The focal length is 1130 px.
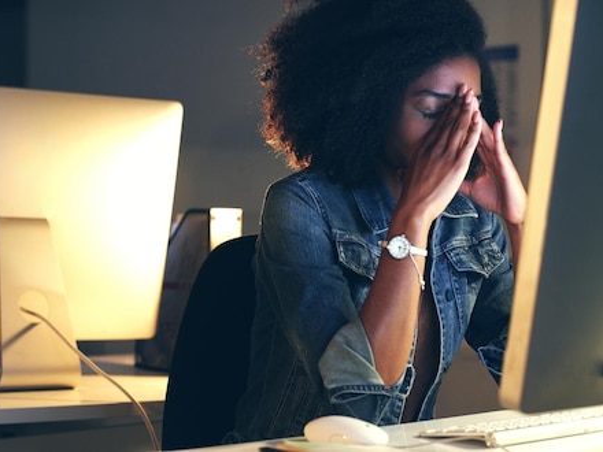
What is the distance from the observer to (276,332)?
1.58m

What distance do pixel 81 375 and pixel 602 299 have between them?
1.32m

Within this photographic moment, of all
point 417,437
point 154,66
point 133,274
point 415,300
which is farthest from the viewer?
point 154,66

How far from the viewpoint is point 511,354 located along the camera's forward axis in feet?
2.72

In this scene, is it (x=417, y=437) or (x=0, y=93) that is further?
(x=0, y=93)

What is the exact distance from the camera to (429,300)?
1648 mm

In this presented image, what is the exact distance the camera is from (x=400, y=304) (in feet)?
4.84

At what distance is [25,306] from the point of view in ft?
5.85

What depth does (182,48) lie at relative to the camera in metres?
3.10

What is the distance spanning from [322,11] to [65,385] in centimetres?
73

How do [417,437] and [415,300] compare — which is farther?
[415,300]

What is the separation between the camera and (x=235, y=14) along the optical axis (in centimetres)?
291

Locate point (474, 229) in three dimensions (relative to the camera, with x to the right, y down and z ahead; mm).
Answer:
(266, 5, 1735)

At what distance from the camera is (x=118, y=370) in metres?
2.13

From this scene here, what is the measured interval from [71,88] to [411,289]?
230cm

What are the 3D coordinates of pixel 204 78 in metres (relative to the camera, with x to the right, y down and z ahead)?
(-0.26, -0.39, 3.00)

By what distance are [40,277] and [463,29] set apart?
30.2 inches

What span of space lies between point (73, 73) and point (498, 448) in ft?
8.94

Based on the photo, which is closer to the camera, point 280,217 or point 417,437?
point 417,437

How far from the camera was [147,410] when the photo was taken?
5.77 feet

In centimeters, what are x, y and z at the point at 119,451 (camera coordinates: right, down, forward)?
(-31, 38, 191)

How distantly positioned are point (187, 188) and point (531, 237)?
227 cm

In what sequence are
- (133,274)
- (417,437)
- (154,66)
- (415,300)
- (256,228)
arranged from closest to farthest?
(417,437) < (415,300) < (133,274) < (256,228) < (154,66)
